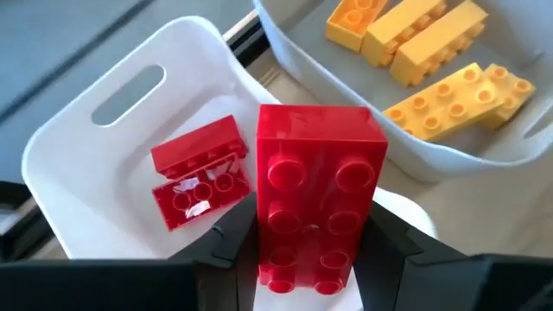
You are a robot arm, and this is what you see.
[request] If the robot picked up the white bin at pixel 513,22, which horizontal direction would it need to carry it to reach the red block at pixel 321,142?
[reply] left
[request] In image coordinates, must the red block at pixel 321,142 move up or down to reach the orange block at pixel 340,22?
[reply] up
[request] State whether the orange block at pixel 340,22 lies to the right or left of the white bin at pixel 513,22 as seen in the image.
[reply] left
[request] Depth relative to the camera, the orange block at pixel 340,22 vs the red block at pixel 321,142: closer or farther?
[reply] farther
[request] Toward the white bin at pixel 513,22: does the red block at pixel 321,142 go closer to the camera or farther from the camera?
[reply] farther
[request] is the red block at pixel 321,142 down or up from the white bin at pixel 513,22 in the frame
[reply] down
[request] Does the red block at pixel 321,142 come in wider than 1.5 centimeters? Reply YES or NO.
[reply] YES
